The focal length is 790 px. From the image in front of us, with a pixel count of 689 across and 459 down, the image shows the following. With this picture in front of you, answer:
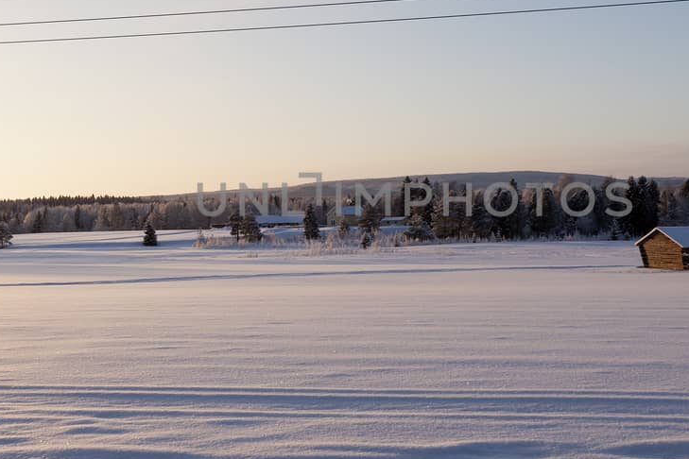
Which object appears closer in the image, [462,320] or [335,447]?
[335,447]

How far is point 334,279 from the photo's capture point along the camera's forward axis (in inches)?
1239

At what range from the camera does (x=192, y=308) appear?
17982mm

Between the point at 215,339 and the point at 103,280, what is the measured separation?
24126mm

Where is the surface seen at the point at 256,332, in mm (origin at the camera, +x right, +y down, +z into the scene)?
(-1337, 1620, 12591)

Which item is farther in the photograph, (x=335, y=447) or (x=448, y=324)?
(x=448, y=324)

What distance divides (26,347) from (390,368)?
5.55 meters

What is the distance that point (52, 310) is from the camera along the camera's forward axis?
18.1 m

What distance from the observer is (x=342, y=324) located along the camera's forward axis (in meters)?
13.7

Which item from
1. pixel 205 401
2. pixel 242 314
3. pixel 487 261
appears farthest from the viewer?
pixel 487 261

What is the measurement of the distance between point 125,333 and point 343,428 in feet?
24.6

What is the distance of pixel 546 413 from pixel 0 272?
41254 mm

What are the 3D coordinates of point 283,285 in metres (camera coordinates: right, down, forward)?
(-2.02, 1.92, 27.31)

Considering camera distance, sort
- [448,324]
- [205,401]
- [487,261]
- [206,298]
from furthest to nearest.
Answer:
1. [487,261]
2. [206,298]
3. [448,324]
4. [205,401]

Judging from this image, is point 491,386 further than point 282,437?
Yes

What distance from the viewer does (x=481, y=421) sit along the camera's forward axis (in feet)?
20.5

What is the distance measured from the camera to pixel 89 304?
19.8 meters

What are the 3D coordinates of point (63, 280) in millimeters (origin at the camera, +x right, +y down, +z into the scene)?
(-11404, 2094, 33587)

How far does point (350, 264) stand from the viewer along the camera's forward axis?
4407 centimetres

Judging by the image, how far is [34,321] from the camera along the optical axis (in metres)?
15.4

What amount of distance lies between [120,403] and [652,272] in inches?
1236

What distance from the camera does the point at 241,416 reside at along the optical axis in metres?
6.69

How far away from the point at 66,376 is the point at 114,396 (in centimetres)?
142
